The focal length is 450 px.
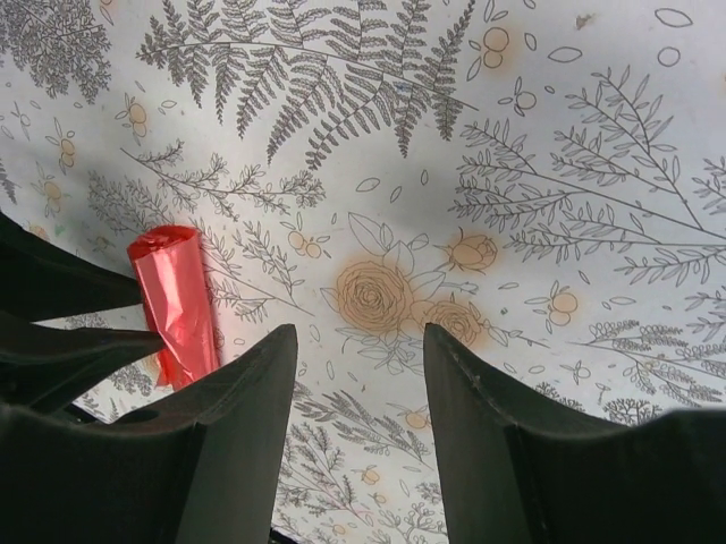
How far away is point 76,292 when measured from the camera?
0.241m

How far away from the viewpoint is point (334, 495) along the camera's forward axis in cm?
30.3

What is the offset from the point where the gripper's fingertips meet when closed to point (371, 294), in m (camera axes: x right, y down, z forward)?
(0.005, -0.011, 0.076)

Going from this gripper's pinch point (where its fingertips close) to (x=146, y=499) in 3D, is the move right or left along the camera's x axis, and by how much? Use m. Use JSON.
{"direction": "left", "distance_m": 0.026}

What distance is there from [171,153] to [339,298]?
0.380 feet

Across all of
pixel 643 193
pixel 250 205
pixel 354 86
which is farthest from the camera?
pixel 250 205

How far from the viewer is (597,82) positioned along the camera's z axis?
0.509 feet

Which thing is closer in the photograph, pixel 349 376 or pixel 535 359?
pixel 535 359

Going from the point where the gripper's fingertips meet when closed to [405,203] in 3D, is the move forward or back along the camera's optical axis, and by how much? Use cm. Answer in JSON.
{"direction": "forward", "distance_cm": 4.9}

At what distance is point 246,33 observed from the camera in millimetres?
191

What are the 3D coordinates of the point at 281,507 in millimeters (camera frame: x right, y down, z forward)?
(-61, 172, 330)

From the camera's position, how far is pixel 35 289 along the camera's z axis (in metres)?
0.225

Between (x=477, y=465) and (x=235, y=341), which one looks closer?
(x=477, y=465)

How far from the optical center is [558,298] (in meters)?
0.192

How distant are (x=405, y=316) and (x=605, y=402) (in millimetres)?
101

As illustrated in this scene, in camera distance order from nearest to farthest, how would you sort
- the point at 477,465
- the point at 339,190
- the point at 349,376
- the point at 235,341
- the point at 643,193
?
1. the point at 477,465
2. the point at 643,193
3. the point at 339,190
4. the point at 349,376
5. the point at 235,341

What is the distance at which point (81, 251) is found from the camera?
289 millimetres

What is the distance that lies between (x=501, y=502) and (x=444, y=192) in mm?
143

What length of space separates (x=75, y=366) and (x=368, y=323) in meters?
0.149

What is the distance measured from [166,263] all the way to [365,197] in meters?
0.113

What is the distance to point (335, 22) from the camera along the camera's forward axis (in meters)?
0.177

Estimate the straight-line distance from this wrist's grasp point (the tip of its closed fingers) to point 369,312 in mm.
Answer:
81

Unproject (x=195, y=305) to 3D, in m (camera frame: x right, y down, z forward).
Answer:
(-0.096, 0.016, 0.254)

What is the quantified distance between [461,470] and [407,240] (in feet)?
0.410

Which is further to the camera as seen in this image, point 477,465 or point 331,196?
point 331,196

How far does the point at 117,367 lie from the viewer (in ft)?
0.818

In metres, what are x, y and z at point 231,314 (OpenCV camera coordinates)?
(-0.078, 0.022, 0.265)
